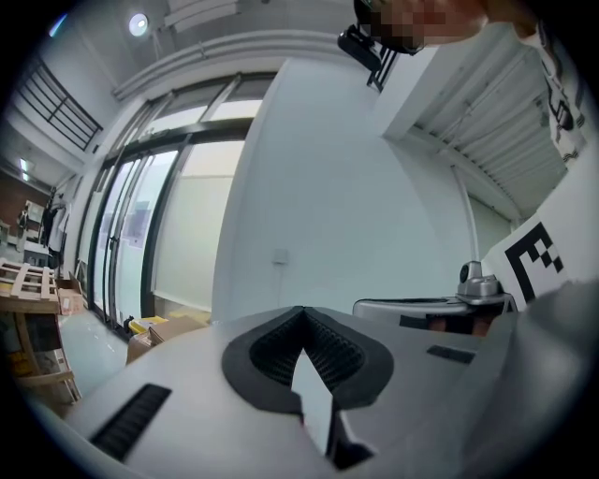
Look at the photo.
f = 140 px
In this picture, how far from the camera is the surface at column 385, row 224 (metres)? Roughly 0.866 m.
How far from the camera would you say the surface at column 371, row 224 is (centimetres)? Roughly 85.6 cm.
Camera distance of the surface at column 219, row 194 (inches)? Roughly 46.2 in.
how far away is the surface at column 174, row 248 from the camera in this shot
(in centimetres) Roughly 103.9 cm.
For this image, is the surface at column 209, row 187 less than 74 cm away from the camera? No.
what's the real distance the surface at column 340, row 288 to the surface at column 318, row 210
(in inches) Roughly 18.7 in.
